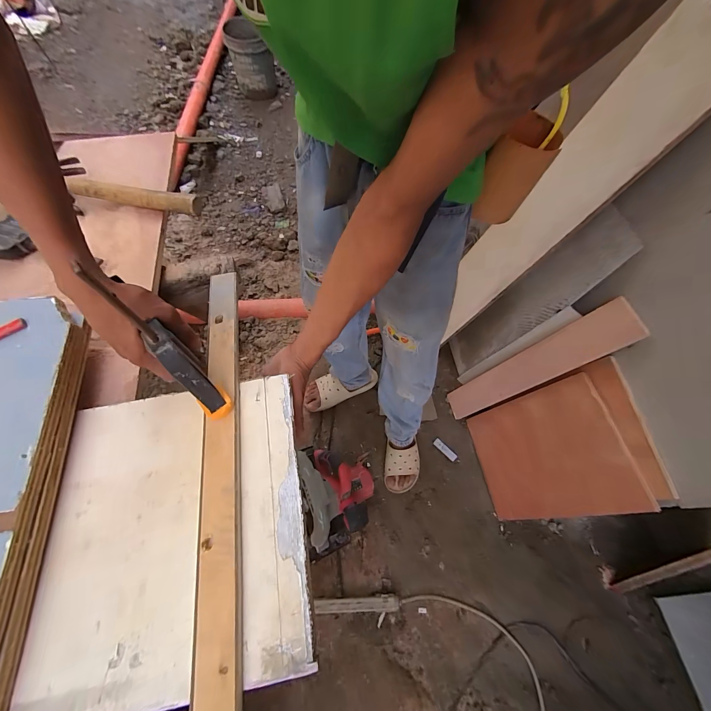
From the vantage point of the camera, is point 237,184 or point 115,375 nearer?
point 115,375

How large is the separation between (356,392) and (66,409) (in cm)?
77.5

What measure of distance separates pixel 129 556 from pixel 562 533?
1.002 meters

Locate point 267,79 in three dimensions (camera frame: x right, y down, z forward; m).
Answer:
(-0.587, -1.844, 2.017)

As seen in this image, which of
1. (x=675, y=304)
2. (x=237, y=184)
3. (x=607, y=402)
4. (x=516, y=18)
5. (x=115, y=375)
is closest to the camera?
(x=516, y=18)

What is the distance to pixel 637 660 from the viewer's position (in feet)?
2.304

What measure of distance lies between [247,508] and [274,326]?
2.928ft

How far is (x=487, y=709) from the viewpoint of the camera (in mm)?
684

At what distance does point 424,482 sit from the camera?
36.70 inches

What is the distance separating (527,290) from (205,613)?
0.933 metres

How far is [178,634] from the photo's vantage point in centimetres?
28.3

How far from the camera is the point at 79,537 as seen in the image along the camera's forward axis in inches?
12.72

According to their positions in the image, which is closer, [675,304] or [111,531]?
[111,531]

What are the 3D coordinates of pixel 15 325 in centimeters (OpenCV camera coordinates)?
(-42.3, -3.8, 37.6)

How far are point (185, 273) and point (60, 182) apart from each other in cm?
26.8

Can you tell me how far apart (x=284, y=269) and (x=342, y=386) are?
2.160 ft

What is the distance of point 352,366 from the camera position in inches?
36.18

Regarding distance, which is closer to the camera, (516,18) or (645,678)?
(516,18)

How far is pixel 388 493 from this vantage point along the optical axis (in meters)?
0.929

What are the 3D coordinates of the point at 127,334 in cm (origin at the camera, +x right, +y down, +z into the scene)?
(-24.3, -2.2, 32.2)

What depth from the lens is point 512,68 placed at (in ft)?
0.525

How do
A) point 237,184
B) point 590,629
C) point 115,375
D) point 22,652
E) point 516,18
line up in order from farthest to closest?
point 237,184
point 590,629
point 115,375
point 22,652
point 516,18

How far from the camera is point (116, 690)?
0.892 ft
